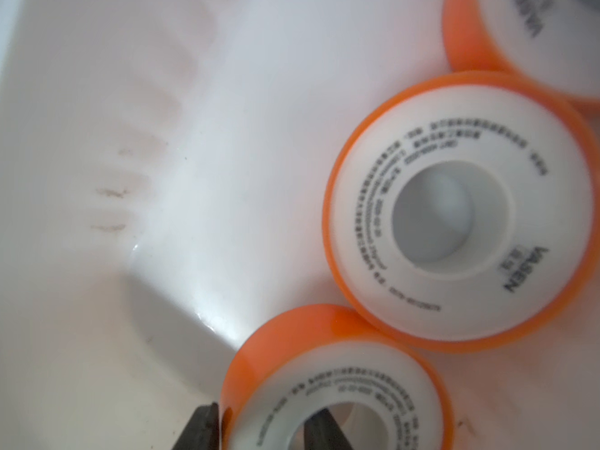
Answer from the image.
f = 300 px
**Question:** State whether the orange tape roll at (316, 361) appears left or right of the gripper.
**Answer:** The answer is right.

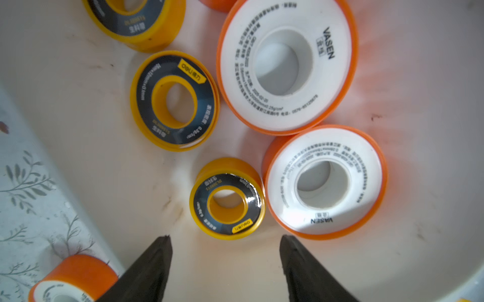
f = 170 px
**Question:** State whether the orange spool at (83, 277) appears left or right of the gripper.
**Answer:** The answer is left.

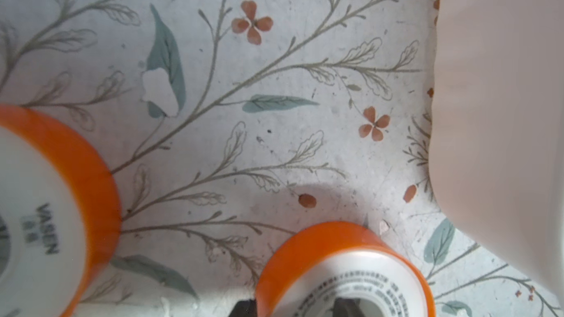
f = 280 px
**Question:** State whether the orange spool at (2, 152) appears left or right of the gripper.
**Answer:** The answer is left.

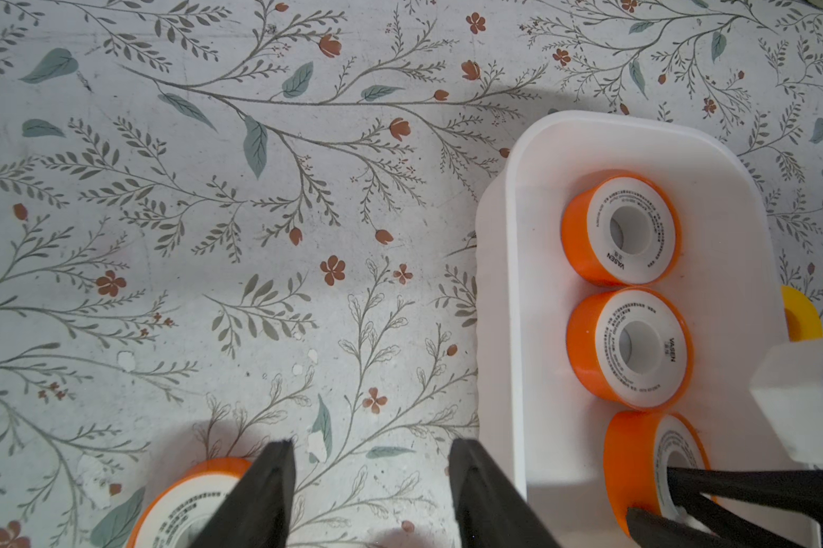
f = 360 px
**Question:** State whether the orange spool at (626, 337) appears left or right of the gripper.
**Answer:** The answer is right.

